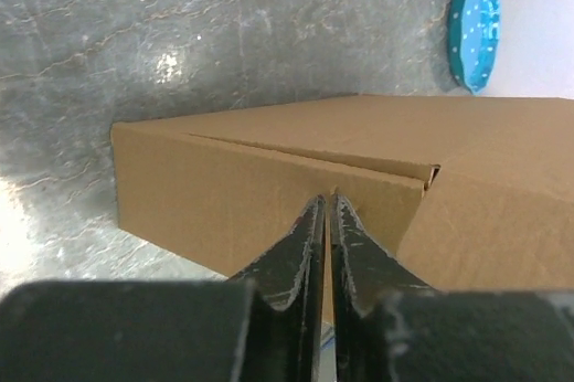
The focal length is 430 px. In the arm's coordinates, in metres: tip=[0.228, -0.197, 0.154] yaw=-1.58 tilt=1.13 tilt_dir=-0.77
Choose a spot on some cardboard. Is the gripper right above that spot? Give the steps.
Cardboard: pixel (488, 192)
Going straight down, the gripper lands at: (327, 201)
Error right in the picture: about 0.005 m
Error up in the picture: about 0.010 m
Picture right, in the arm's axes = (cos(yaw), sin(yaw)) = (cos(-1.58), sin(-1.58)) = (-0.009, -1.000)
Picture up, in the arm's axes = (-sin(yaw), cos(yaw)) = (1.000, -0.009)
Move = error right * picture right + error up * picture up = 0.005 * (-0.009, -1.000) + 0.010 * (1.000, -0.009) = (0.010, -0.005) m
Goal = tip + move = (0.228, -0.197) + (0.010, -0.005) = (0.238, -0.202) m
Length of the move = sqrt(0.010^2 + (-0.005)^2) = 0.011 m
Lined up (within 0.02 m)? 0.011 < 0.02, so yes
